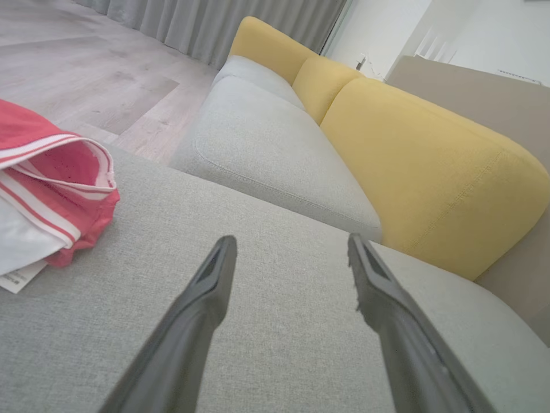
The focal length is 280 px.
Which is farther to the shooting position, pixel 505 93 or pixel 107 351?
pixel 505 93

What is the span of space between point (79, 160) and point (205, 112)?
67.0cm

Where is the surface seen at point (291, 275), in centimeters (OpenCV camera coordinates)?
(1.9, 8.2, 32.7)

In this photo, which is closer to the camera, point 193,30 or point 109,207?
point 109,207

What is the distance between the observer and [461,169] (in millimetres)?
660

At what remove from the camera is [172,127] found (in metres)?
1.51

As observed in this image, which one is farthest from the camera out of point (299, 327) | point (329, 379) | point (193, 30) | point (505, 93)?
point (193, 30)

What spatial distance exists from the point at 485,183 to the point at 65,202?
77.6 centimetres

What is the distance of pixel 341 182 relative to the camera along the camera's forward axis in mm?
820

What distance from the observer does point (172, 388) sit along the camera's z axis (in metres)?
0.06

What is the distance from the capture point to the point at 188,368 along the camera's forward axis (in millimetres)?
62

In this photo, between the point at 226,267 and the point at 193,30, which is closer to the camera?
the point at 226,267

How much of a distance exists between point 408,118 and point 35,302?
3.362ft

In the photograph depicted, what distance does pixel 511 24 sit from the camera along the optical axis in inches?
52.98

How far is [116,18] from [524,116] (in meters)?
3.87

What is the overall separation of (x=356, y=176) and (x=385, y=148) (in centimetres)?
15.1

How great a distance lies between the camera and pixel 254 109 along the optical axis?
1.00 metres

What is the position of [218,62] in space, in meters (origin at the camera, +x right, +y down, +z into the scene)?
(-0.676, -1.737, 3.460)

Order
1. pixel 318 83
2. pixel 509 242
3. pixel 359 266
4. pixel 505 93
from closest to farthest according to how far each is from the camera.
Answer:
pixel 359 266 → pixel 509 242 → pixel 505 93 → pixel 318 83

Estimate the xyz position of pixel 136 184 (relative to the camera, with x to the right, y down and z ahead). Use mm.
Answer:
(-172, -27, 357)

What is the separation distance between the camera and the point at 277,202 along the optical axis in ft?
2.12

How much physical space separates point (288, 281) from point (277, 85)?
1905 millimetres

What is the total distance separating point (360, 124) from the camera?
1207 millimetres
